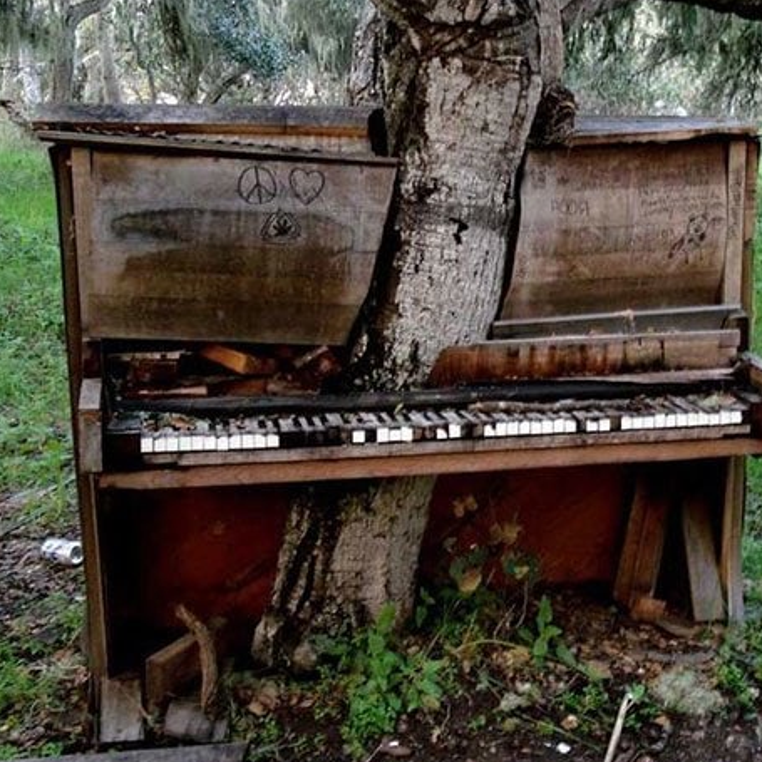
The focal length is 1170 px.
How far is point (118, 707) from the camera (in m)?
3.70
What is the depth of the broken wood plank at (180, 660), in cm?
380.9
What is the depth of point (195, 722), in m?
3.69
